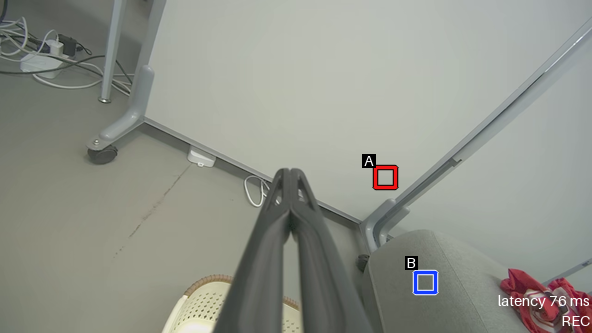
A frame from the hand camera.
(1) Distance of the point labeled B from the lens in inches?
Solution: That's 20.7 inches.
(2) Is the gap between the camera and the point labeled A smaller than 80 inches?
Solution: yep
